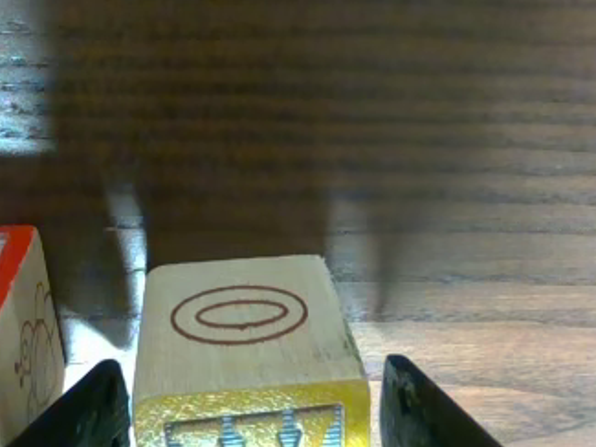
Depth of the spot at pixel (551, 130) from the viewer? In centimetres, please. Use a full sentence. In this image, the depth of the spot at pixel (551, 130) is roughly 9.8 centimetres.
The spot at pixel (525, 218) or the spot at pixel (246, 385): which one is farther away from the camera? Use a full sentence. Looking at the spot at pixel (525, 218) and the spot at pixel (246, 385), the one further back is the spot at pixel (525, 218).
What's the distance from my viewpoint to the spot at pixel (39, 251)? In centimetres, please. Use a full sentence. The spot at pixel (39, 251) sits 9.0 centimetres from the camera.
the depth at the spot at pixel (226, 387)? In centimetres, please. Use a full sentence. Relative to the camera, the spot at pixel (226, 387) sits at a depth of 7.5 centimetres.
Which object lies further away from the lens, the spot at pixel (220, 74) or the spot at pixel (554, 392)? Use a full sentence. Out of the spot at pixel (220, 74) and the spot at pixel (554, 392), the one further from the camera is the spot at pixel (554, 392).
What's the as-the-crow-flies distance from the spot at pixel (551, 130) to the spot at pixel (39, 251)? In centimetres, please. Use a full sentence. Measured point to point, the spot at pixel (551, 130) and the spot at pixel (39, 251) are 8.3 centimetres apart.
